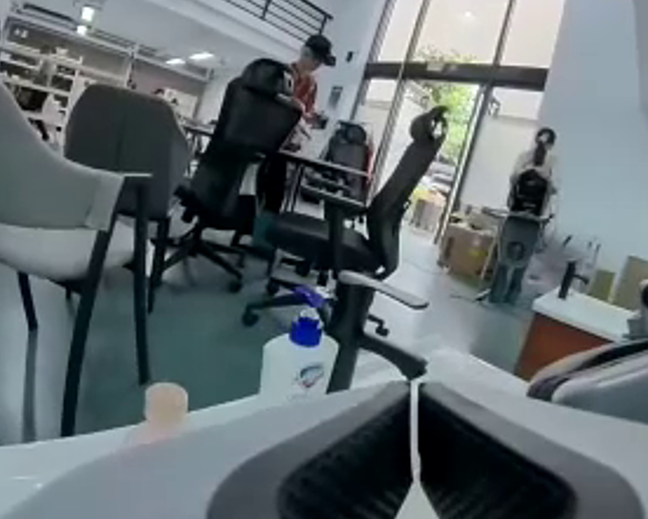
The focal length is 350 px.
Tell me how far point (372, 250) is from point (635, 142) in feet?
11.252

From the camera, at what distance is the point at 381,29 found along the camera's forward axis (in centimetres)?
568.1

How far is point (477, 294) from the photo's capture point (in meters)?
3.054

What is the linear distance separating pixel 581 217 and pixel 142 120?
3966mm

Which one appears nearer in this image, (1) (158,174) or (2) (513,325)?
(1) (158,174)

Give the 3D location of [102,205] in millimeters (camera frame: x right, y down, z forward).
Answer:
(-441, -94, 673)

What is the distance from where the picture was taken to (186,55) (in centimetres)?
634.9

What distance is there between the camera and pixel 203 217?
1729 millimetres

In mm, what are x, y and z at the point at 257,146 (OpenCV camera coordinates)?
(-336, -534, 1684)

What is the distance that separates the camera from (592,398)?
10.3 cm

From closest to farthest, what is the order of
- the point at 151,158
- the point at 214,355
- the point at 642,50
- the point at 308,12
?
the point at 151,158 → the point at 214,355 → the point at 642,50 → the point at 308,12

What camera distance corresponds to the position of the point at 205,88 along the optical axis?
271.39 inches

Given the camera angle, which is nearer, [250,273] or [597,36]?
[250,273]

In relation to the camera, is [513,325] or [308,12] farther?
[308,12]

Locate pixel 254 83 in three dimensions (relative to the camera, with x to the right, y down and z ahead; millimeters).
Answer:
(-334, -768, 1485)

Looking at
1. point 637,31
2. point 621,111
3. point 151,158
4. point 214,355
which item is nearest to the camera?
point 151,158

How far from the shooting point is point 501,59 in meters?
4.074

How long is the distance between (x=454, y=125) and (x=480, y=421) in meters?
5.460

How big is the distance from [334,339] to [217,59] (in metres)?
7.583

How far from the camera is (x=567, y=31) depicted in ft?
10.040

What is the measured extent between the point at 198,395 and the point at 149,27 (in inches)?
257.90

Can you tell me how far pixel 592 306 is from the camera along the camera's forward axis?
1.260 meters

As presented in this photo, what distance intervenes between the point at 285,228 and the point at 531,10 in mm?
4983
